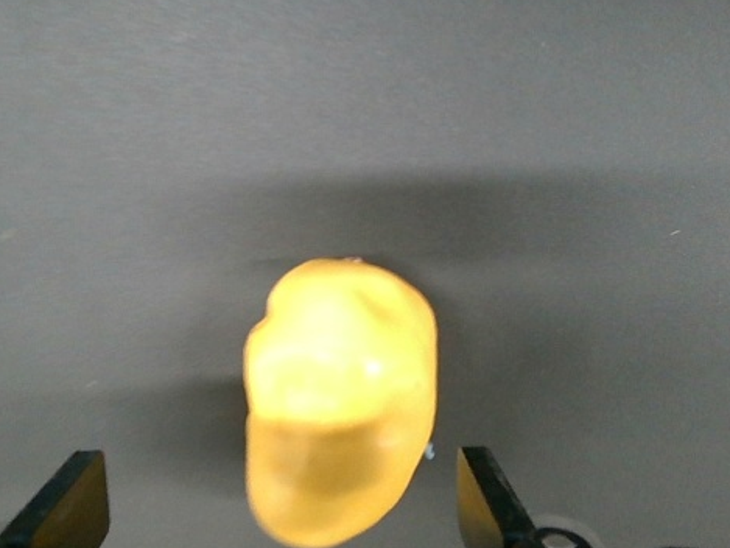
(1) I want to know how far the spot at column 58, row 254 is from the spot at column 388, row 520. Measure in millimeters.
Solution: roughly 157 millimeters
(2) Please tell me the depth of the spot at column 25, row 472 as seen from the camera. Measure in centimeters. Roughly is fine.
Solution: roughly 22 centimeters
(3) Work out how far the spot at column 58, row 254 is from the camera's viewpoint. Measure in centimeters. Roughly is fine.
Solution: roughly 20 centimeters
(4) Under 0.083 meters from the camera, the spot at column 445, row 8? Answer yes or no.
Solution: no
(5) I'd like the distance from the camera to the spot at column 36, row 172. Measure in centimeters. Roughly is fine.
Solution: roughly 20 centimeters
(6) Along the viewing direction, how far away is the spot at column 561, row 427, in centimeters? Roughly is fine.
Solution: roughly 23 centimeters
